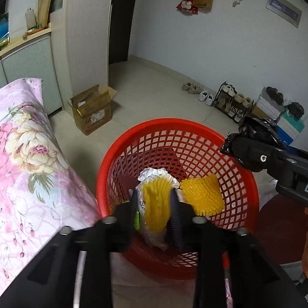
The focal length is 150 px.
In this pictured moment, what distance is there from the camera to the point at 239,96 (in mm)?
1241

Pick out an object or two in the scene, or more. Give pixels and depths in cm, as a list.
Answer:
- red basket (177,151): 24.7 cm

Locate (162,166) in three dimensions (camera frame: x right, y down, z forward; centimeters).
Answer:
(1.5, 2.3, 27.3)

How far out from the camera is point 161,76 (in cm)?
172.9

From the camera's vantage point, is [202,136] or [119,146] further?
[202,136]

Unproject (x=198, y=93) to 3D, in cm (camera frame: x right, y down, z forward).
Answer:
(52.8, -72.1, 157.9)

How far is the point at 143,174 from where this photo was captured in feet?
0.847

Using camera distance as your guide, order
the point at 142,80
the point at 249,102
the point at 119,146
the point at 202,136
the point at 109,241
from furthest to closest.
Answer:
the point at 142,80, the point at 249,102, the point at 202,136, the point at 119,146, the point at 109,241

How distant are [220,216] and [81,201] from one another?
0.206 metres

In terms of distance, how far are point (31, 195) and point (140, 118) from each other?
3.684 ft

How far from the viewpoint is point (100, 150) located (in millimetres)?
929

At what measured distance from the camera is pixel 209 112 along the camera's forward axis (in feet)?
4.656

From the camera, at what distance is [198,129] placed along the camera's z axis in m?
0.213

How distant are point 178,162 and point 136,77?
1.684 m

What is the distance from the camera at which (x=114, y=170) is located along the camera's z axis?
0.159 m

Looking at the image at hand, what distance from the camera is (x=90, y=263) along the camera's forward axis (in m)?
0.044

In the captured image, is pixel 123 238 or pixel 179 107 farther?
pixel 179 107

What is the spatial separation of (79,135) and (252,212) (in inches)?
42.87
